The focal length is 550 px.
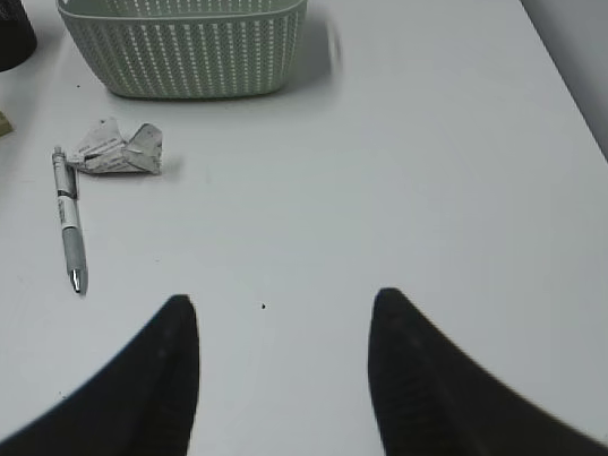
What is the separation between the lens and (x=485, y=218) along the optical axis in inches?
16.36

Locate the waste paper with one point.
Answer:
(119, 149)

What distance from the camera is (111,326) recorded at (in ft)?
1.193

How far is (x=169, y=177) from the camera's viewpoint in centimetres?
44.3

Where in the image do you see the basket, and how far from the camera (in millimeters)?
(183, 28), 427 millimeters

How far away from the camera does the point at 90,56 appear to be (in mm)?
458

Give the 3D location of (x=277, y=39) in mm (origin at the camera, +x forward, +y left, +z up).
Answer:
(447, 21, 153)

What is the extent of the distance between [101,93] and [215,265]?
8.87 inches

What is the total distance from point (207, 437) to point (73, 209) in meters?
0.206

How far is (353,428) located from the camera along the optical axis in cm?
32.6

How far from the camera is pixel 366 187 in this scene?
17.13 inches

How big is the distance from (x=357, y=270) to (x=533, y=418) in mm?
313

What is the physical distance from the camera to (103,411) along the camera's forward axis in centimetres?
7.5

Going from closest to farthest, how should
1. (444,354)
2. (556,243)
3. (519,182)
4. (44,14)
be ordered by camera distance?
1. (444,354)
2. (556,243)
3. (519,182)
4. (44,14)

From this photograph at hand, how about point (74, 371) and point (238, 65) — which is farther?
point (238, 65)

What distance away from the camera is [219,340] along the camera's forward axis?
0.358 m

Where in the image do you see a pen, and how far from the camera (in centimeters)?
(67, 221), 41.4 centimeters

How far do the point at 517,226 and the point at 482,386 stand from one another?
35.3cm

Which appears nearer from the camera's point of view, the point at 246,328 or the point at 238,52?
the point at 246,328

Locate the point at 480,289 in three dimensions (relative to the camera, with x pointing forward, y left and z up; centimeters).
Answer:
(38.0, -11.9, -4.1)
